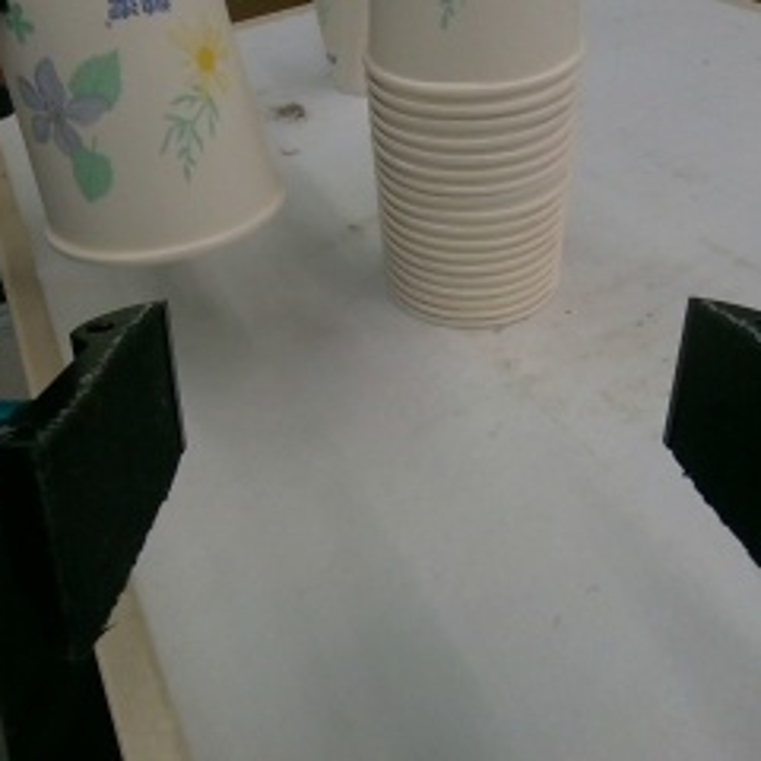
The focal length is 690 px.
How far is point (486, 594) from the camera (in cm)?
19.0
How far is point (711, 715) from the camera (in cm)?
16.2
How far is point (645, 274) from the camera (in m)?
0.283
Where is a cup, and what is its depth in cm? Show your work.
Position in the image: (125, 71)
Edge pixels: (27, 148), (248, 89)
Size in the image = √((248 − 27)² + (148 − 89)²) = 229 px
Physical size ≈ 6.0 cm
Depth = focal length × physical size / size in the image = 690 × 6.0 / 229 = 18.1 cm
